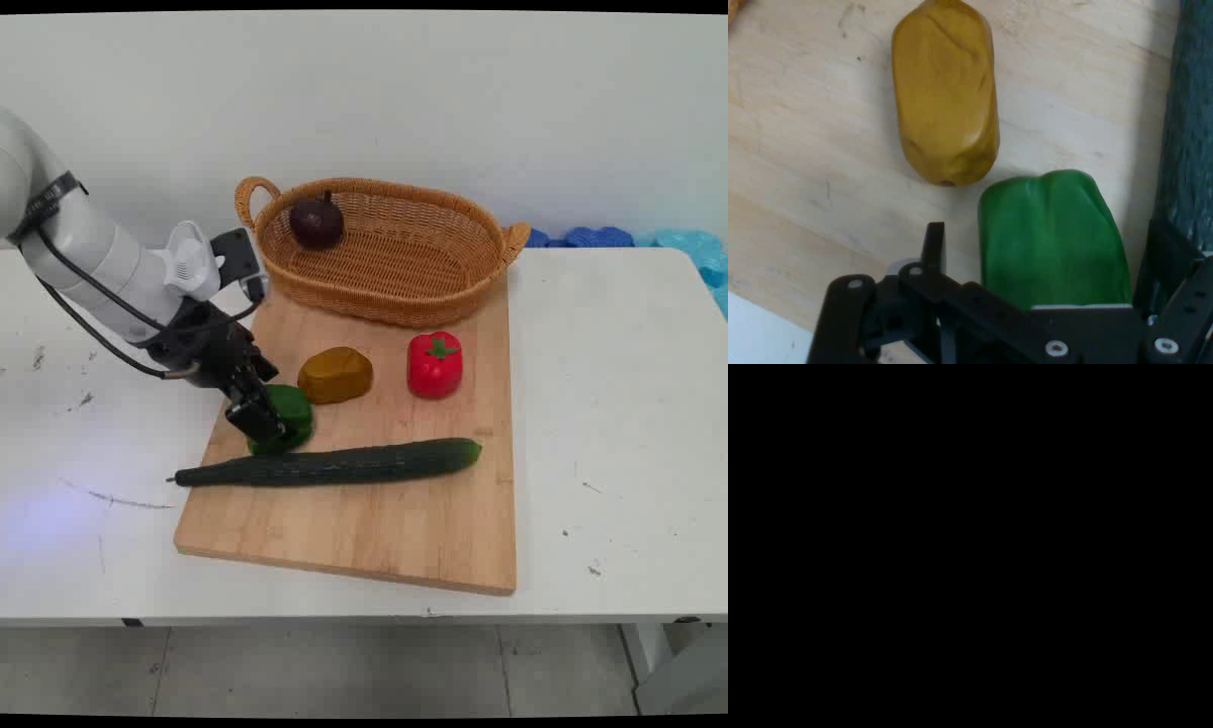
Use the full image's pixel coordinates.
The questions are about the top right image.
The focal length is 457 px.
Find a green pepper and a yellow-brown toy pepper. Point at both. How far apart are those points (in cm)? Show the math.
Green pepper: at (1053, 238), depth: about 18.8 cm
Yellow-brown toy pepper: at (946, 91), depth: about 19.8 cm
Difference across the image: about 7.7 cm
Depth difference = 19.8 - 18.8 = 1.0 cm
Straight-line distance = sqrt(difference across the image^2 + depth difference^2) = sqrt(7.7^2 + 1.0^2) = 7.8 cm
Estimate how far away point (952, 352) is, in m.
0.122
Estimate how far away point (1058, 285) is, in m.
0.190
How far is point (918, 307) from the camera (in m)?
0.131
